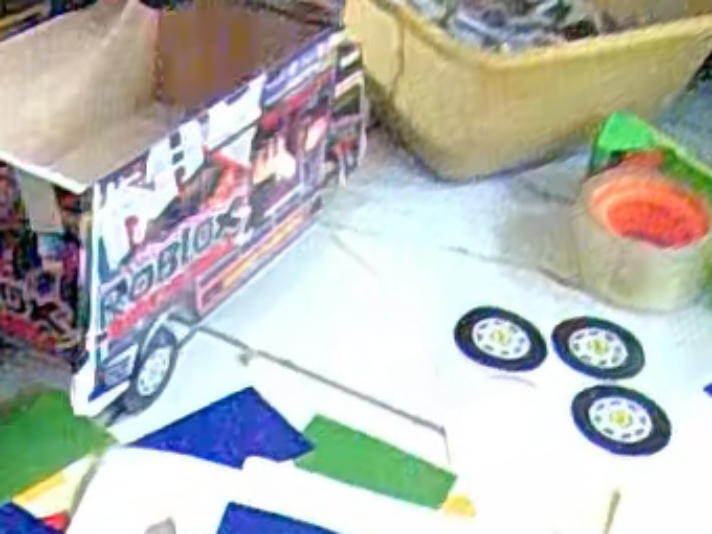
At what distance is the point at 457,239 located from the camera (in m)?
0.829

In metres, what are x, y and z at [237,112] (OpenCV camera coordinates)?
(-0.059, -0.078, 0.637)

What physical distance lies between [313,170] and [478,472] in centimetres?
19.8

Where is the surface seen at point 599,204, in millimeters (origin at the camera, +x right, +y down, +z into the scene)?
(157, -40, 834)

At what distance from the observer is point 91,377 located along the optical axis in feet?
2.001

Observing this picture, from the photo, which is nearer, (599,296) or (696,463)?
(696,463)

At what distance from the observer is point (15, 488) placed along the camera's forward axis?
0.669 metres

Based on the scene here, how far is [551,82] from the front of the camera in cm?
83.1

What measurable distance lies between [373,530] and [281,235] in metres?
0.184

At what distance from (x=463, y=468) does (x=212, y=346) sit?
16.4 cm

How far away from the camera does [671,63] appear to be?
84.9cm

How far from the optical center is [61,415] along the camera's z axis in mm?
673

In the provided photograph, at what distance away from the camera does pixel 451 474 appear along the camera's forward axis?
27.19 inches

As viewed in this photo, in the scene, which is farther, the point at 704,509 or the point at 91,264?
the point at 704,509

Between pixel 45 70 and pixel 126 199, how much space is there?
18.6 centimetres

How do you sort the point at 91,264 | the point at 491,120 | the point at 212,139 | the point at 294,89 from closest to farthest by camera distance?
the point at 91,264, the point at 212,139, the point at 294,89, the point at 491,120

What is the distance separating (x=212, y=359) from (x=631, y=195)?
295mm

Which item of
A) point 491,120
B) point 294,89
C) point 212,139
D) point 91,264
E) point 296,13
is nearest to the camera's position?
point 91,264

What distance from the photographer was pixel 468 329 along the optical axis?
2.530 ft

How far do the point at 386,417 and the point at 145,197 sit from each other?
20.7 cm

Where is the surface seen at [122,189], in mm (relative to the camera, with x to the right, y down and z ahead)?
(-105, -35, 569)

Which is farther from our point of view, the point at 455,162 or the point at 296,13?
the point at 455,162

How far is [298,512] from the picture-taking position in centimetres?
65.6
